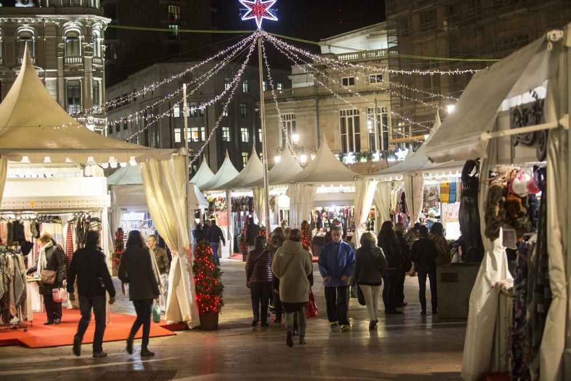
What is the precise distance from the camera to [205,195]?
35.6 metres

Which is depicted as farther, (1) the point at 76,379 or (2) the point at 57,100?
(2) the point at 57,100

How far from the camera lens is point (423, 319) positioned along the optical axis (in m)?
13.7

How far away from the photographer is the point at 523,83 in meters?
7.13

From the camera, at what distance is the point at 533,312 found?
21.9ft

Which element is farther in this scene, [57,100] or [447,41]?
[57,100]

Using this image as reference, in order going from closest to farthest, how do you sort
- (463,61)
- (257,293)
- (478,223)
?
(478,223) < (257,293) < (463,61)

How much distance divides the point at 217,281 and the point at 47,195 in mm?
3521

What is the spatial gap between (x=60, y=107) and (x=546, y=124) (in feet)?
34.9

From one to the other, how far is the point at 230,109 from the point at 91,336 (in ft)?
183

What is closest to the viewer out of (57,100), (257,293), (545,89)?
(545,89)

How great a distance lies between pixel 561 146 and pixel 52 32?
45.6m

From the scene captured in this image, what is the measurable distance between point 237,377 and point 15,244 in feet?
20.4

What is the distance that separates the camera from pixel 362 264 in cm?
1247

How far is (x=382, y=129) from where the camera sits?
45.4 meters

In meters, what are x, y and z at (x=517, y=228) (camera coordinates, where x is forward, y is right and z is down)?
(7.70, 2.29, 0.38)

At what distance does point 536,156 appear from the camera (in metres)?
7.48

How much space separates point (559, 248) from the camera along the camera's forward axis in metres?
6.37

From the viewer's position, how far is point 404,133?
4103 centimetres

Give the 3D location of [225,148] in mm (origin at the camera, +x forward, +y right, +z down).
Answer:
(66375, -5140, -3557)

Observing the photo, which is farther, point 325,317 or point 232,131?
point 232,131

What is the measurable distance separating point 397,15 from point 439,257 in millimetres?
28252

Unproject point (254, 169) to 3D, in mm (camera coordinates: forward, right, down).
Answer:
(34469, -1354, -911)
